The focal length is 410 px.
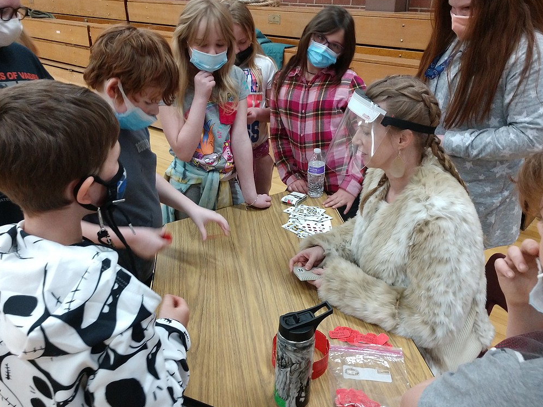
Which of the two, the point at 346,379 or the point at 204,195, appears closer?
the point at 346,379

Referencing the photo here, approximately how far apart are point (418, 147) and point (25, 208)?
1239 millimetres

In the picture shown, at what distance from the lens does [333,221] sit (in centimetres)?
191

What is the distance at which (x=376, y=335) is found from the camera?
123 centimetres

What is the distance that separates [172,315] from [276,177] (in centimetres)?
346

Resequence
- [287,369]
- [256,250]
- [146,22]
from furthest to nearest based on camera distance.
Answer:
[146,22], [256,250], [287,369]

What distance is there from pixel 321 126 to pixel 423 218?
43.0 inches

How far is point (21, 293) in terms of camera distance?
2.27 feet

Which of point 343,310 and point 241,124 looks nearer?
point 343,310

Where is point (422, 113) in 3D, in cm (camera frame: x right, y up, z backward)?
(51, 31, -142)

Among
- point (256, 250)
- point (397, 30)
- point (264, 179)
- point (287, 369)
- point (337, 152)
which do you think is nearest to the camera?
point (287, 369)

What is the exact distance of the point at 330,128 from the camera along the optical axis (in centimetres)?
223

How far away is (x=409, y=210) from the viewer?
1326 millimetres

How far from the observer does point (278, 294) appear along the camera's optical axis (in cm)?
139

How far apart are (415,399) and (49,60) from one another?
9.03 meters

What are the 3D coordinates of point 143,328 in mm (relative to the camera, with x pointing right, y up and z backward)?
(-241, -234, -758)

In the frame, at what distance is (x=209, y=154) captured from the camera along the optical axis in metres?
2.04

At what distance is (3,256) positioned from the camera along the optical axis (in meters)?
0.74

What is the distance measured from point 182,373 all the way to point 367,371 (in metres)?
0.51

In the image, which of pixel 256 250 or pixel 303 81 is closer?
pixel 256 250

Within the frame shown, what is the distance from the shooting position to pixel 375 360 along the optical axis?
114cm

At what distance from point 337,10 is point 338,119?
1.86 ft

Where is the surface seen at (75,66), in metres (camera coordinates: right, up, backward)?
(-3.50, 2.46, -7.32)
